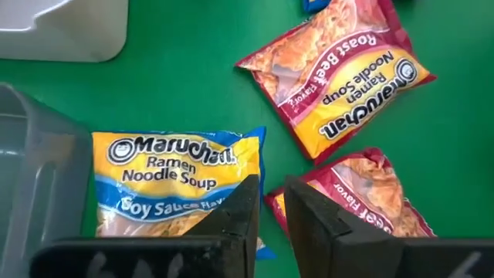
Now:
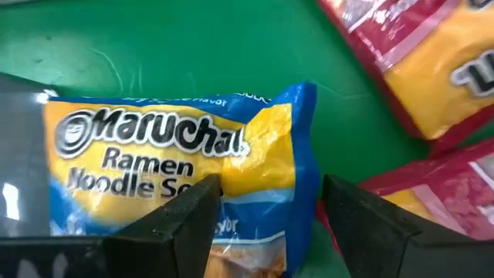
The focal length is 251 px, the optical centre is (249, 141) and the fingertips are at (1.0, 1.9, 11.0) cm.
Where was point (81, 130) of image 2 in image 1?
[128, 148]
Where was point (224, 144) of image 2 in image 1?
[214, 158]
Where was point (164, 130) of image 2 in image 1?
[182, 146]
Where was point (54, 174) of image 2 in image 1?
[109, 174]
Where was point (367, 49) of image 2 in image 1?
[285, 115]
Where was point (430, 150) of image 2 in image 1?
[314, 163]
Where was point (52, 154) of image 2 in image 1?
[107, 163]
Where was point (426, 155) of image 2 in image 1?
[313, 165]
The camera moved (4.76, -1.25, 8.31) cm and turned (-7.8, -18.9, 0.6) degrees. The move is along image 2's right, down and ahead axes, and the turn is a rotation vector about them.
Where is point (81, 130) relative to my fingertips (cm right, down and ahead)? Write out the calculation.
In image 1: (128, 148)
Lens distortion: small
Without the rotation = (128, 148) rotated by (7.8, 18.9, -0.6) degrees = (219, 115)
Parallax in x = 219 - 81 = 138 px
Pixels from centre = 219 - 249 = -30 px
Depth = (focal length * move right - pixels from centre * move ahead) / parallax = (251 * 4.76 - (-30) * 8.31) / 138 = (1194.76 - (-249.3)) / 138 = 1444.06 / 138 = 10.5 cm
Right of the camera = (x - centre x) * depth / focal length = (81 - 249) * 10.5 / 251 = -7.0 cm
Down from the camera = (y - centre y) * depth / focal length = (130 - 141) * 10.5 / 251 = -0.5 cm
From the fingertips = (right, down, depth) - fingertips = (-7.0, -0.5, 10.5) - (1.0, 1.9, 11.0) = (-8.0, -2.4, -0.5) cm
Between the fingers? no
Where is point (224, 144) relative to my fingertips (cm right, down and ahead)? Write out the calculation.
In image 1: (214, 158)
Lens distortion: small
Without the rotation = (214, 158) rotated by (7.8, 18.9, -0.6) degrees = (298, 123)
Parallax in x = 298 - 224 = 74 px
Pixels from centre = 298 - 249 = 49 px
Depth = (focal length * move right - pixels from centre * move ahead) / parallax = (251 * 4.76 - 49 * 8.31) / 74 = (1194.76 - 407.19) / 74 = 787.57 / 74 = 10.6 cm
Right of the camera = (x - centre x) * depth / focal length = (224 - 249) * 10.6 / 251 = -1.1 cm
Down from the camera = (y - centre y) * depth / focal length = (144 - 141) * 10.6 / 251 = 0.1 cm
From the fingertips = (right, down, depth) - fingertips = (-1.1, 0.1, 10.6) - (1.0, 1.9, 11.0) = (-2.1, -1.8, -0.4) cm
Between the fingers? maybe
